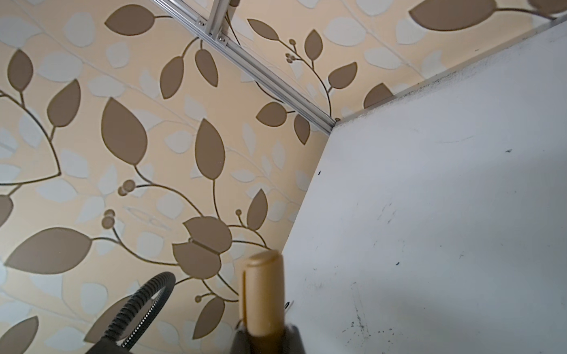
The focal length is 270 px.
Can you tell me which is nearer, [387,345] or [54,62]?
[387,345]

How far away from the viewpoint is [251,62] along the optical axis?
2.539ft

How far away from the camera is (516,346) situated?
0.255m

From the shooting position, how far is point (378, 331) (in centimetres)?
37.1

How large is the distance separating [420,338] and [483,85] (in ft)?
1.171

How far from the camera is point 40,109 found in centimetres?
57.1

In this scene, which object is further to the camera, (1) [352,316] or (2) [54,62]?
(2) [54,62]

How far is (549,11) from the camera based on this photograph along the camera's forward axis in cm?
41.2

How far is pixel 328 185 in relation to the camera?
2.222ft

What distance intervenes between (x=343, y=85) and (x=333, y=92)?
1.73 inches

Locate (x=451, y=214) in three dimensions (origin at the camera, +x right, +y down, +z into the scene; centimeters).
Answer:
(21.9, 4.7, 37.2)

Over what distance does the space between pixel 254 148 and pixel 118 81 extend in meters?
0.374

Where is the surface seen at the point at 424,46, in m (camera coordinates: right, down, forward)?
(0.258, -0.226, 0.535)

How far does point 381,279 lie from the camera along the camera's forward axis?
0.410 meters

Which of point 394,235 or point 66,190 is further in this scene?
point 66,190

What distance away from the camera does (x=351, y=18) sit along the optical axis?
1.800 feet

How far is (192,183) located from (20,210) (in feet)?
1.189

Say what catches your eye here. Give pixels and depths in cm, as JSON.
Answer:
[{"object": "brown cap", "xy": [261, 289], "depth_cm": 8.1}]
